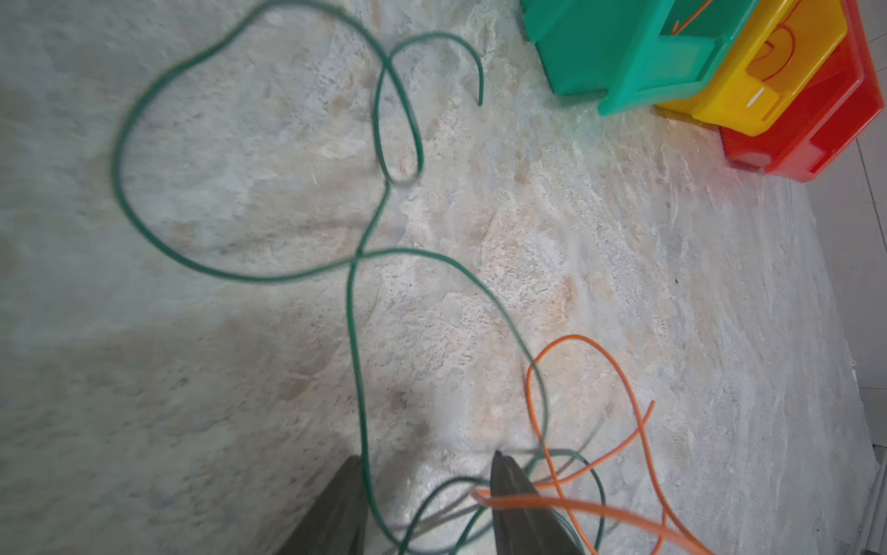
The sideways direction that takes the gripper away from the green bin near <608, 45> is left.
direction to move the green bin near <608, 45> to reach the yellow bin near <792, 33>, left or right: right
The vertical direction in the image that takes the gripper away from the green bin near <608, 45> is down.
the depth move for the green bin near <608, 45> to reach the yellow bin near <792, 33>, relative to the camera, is farther
